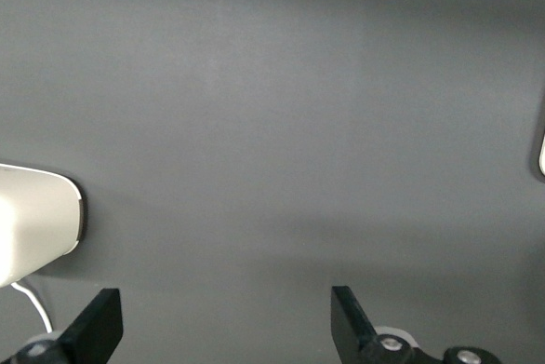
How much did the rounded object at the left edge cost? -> The photo can't tell me that.
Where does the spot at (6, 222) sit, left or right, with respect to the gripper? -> That's left.
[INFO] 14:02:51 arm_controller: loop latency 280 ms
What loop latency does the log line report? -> 280 ms
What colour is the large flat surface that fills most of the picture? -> Grey
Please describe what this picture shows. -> A mostly empty grey surface with a rounded white object and a white cord at the left edge, a sliver of something white at the right edge, and two black gripper fingers at the bottom.
